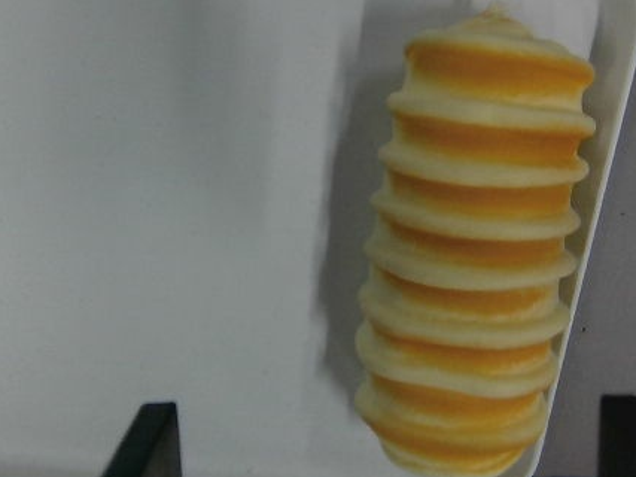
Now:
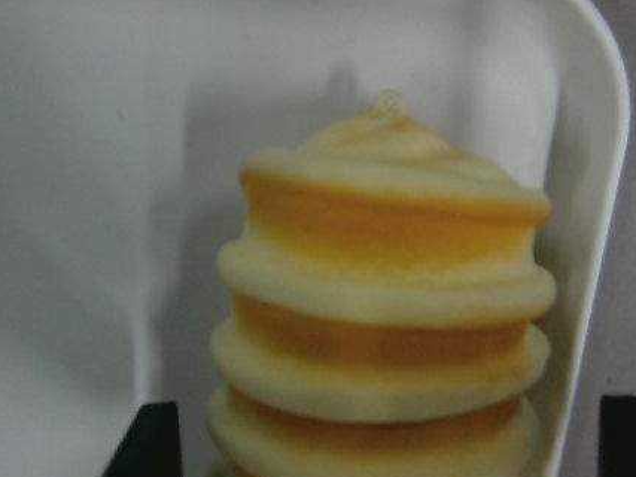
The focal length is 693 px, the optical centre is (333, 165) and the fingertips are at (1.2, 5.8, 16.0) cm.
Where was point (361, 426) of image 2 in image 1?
[482, 189]
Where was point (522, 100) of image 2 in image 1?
[574, 16]
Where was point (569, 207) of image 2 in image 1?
[602, 87]
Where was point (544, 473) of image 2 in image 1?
[575, 267]
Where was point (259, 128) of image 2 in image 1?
[407, 26]
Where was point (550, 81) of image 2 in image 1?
[593, 4]
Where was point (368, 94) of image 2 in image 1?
[480, 6]
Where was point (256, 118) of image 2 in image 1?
[406, 19]
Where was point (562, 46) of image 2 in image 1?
out of view
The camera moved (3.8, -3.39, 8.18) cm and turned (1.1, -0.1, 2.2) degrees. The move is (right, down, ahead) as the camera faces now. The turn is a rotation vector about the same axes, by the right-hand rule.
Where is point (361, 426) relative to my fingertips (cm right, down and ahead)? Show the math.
In image 1: (482, 189)
Lens distortion: small
Corrected for the turn = (482, 189) rotated by (-1.1, 0.1, -2.2) degrees = (484, 197)
Parallax in y = 197 - 426 = -229 px
Pixels from centre = 197 - 165 = 32 px
Depth = (focal length * move down - pixels from centre * move ahead) / parallax = (693 * (-3.39) - 32 * 8.18) / (-229) = (-2349.27 - 261.76) / (-229) = -2611.03 / (-229) = 11.4 cm
Right of the camera = (x - centre x) * depth / focal length = (361 - 333) * 11.4 / 693 = 0.5 cm
Down from the camera = (y - centre y) * depth / focal length = (426 - 165) * 11.4 / 693 = 4.3 cm
Offset = (right, down, depth) - fingertips = (0.5, 4.3, 11.4) - (1.2, 5.8, 16.0) = (-0.7, -1.5, -4.6) cm
If I closed now, would that point be between the fingertips? no
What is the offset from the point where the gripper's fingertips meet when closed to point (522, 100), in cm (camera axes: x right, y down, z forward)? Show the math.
In image 1: (574, 16)
Lens distortion: small
Corrected for the turn = (574, 16) rotated by (-1.1, 0.1, -2.2) degrees = (569, 21)
Parallax in y = 21 - 100 = -79 px
Pixels from centre = 21 - 165 = -144 px
Depth = (focal length * move down - pixels from centre * move ahead) / parallax = (693 * (-3.39) - (-144) * 8.18) / (-79) = (-2349.27 - (-1177.92)) / (-79) = -1171.35 / (-79) = 14.8 cm
Right of the camera = (x - centre x) * depth / focal length = (522 - 333) * 14.8 / 693 = 4.0 cm
Down from the camera = (y - centre y) * depth / focal length = (100 - 165) * 14.8 / 693 = -1.4 cm
Offset = (right, down, depth) - fingertips = (4.0, -1.4, 14.8) - (1.2, 5.8, 16.0) = (2.8, -7.2, -1.2) cm
If I closed now, would that point be between the fingertips? no
